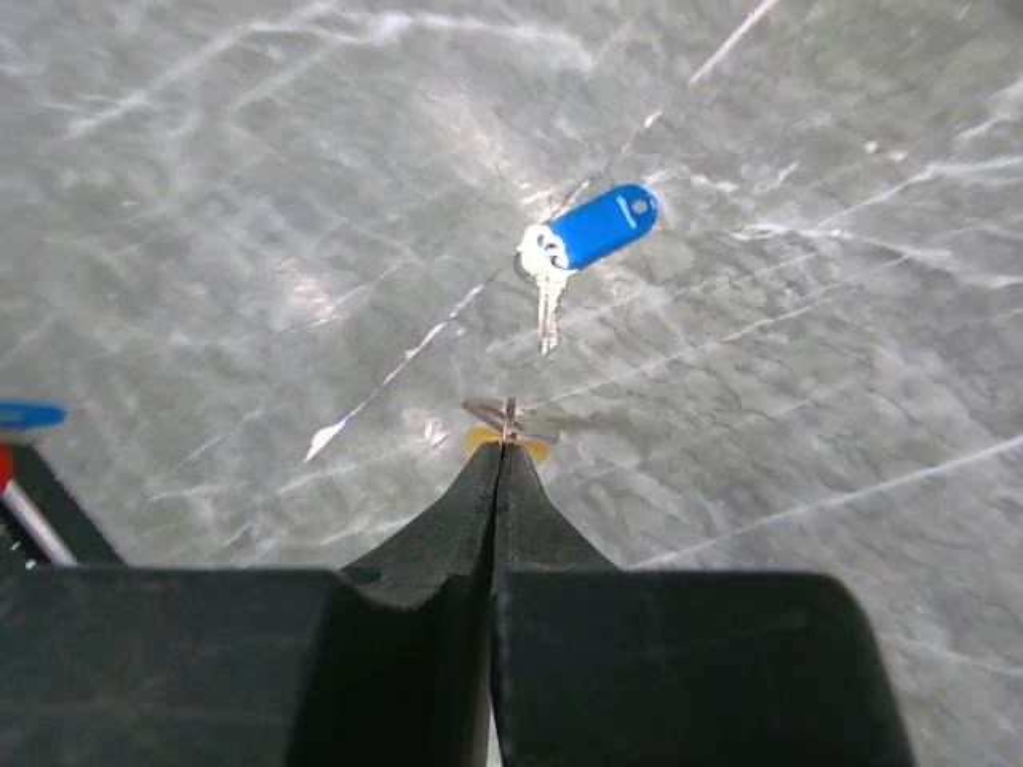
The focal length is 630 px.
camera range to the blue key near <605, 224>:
0.255 m
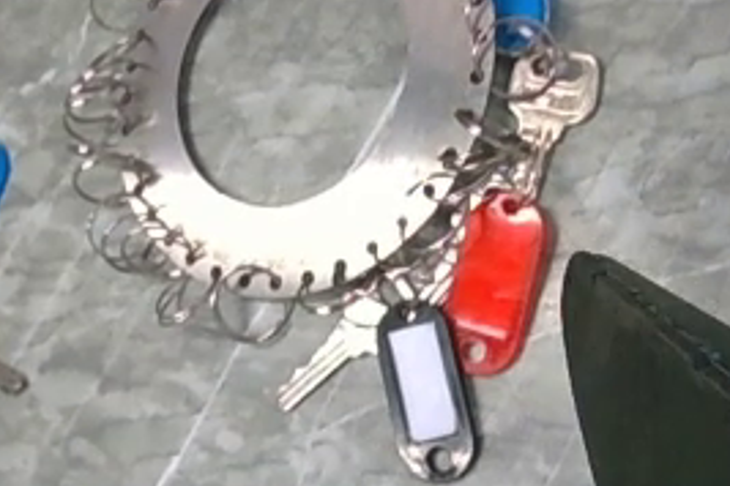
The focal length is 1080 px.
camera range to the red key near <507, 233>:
0.284 m
